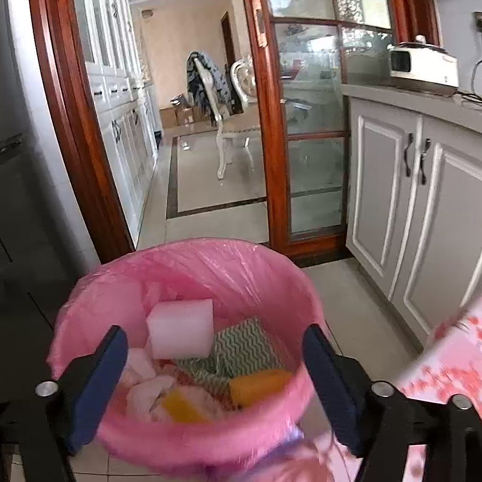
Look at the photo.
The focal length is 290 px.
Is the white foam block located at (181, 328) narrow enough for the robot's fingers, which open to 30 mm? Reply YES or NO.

NO.

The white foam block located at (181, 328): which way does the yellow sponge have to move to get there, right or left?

left

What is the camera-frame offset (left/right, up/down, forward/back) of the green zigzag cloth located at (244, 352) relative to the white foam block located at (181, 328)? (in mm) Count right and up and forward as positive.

(+70, -30, +8)

